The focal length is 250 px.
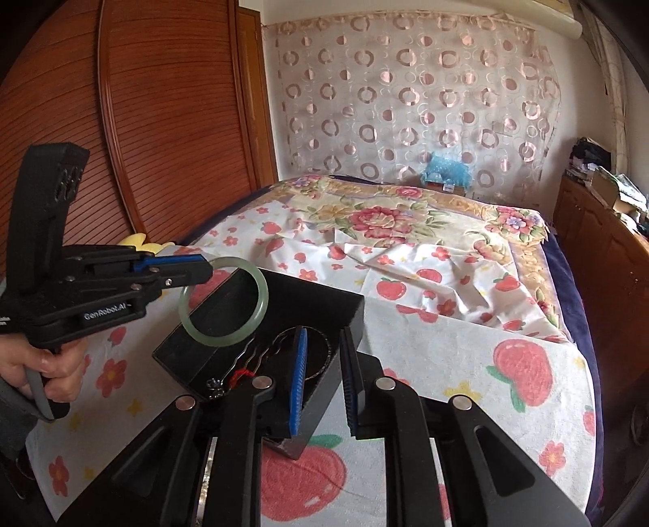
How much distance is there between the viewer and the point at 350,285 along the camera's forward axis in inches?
26.35

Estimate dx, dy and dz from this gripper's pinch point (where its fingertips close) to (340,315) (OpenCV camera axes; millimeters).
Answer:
(13, -2, 75)

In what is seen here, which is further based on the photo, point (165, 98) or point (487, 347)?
point (165, 98)

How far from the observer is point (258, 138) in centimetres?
187.3

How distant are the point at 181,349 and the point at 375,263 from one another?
24.97 inches

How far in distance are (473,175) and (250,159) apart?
156.3cm

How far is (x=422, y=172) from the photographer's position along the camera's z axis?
1734mm

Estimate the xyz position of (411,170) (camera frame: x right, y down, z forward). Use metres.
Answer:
(0.694, -0.806, 1.761)

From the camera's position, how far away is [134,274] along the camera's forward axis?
0.121 meters

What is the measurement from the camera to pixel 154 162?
726 millimetres

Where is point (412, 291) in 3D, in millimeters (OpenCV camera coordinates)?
(236, 47, 633)

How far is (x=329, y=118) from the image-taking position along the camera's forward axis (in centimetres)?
175.2

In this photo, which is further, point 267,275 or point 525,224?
point 525,224

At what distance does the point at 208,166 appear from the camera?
98.0 cm

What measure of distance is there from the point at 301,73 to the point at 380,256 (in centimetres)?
182.1

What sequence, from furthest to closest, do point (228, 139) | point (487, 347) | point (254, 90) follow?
1. point (254, 90)
2. point (228, 139)
3. point (487, 347)

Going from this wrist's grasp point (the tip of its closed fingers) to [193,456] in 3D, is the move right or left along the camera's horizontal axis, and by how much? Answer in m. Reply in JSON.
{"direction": "left", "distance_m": 0.039}

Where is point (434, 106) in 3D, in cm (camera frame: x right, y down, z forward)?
(80.1, -120.7, 137.2)

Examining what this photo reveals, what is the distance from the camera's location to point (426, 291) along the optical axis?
0.628 m

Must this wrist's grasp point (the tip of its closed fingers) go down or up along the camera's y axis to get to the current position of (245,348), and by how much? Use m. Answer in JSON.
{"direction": "down", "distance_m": 0.035}

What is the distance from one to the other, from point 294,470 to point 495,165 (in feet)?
6.643

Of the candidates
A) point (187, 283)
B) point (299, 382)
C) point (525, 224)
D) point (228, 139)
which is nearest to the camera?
point (299, 382)

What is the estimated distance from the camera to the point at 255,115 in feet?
5.715

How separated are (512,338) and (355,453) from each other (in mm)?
191

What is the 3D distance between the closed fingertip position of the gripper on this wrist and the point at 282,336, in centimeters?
10.7

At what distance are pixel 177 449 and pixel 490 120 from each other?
2042mm
